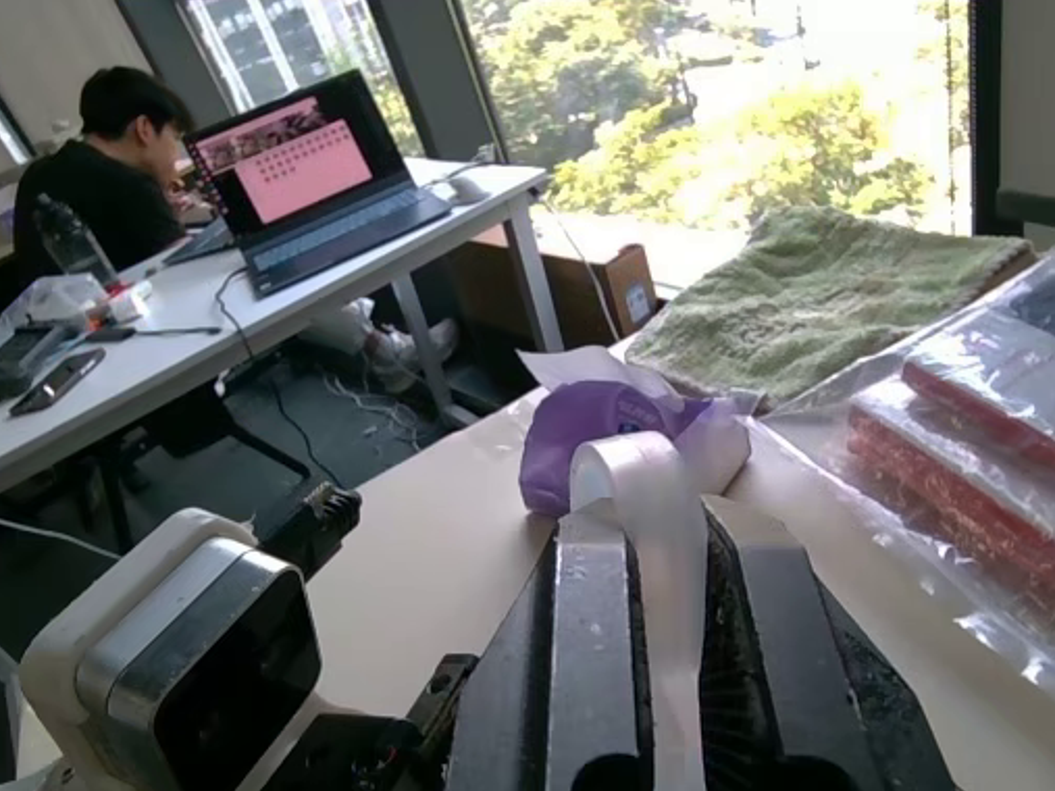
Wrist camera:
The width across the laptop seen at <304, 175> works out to 0.3 meters.
